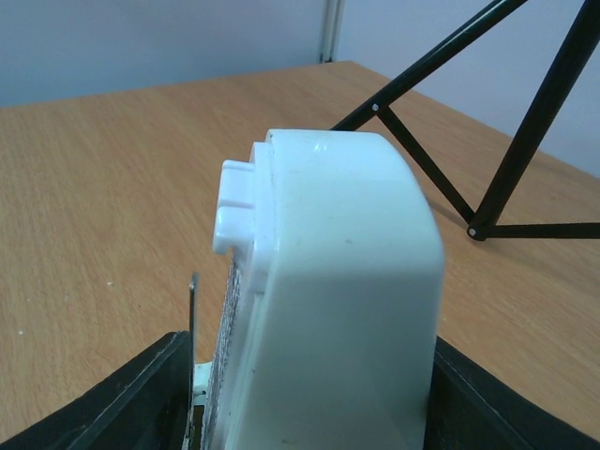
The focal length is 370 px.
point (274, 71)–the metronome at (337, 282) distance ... 68.1 centimeters
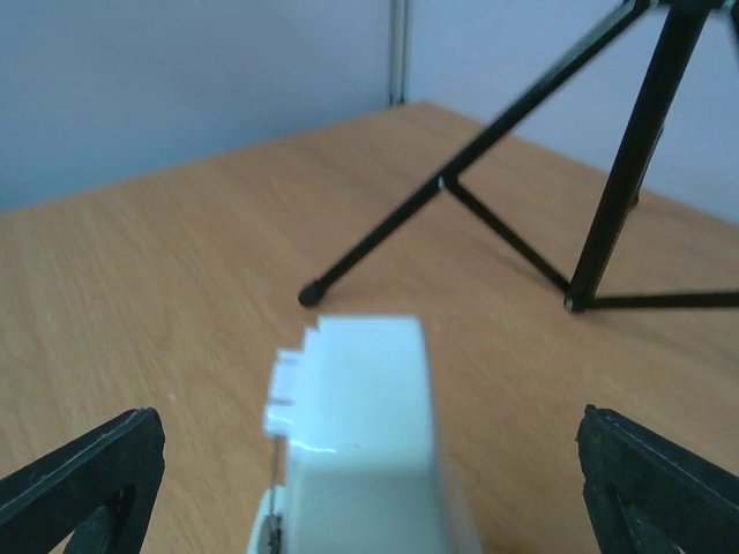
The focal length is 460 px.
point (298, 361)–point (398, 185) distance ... 48.8 centimeters
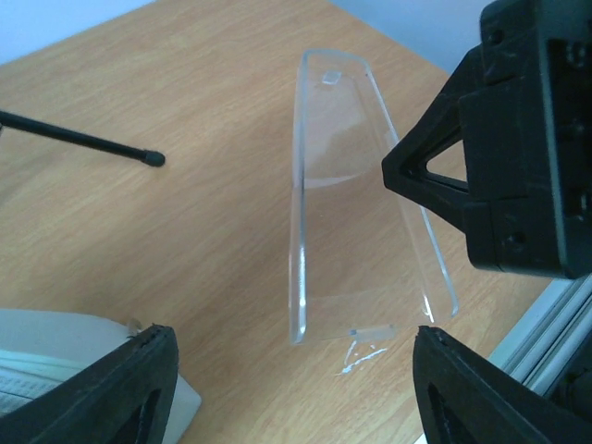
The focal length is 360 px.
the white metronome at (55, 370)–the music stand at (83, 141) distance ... 24.4 centimeters
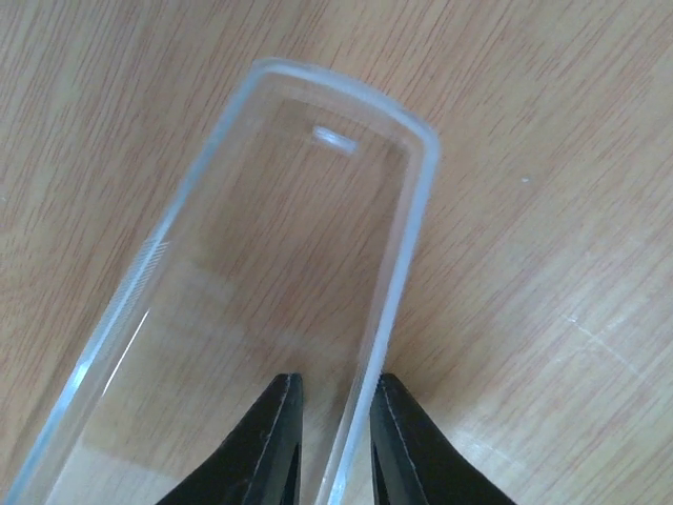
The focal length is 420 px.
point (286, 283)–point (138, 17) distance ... 6.7 centimeters
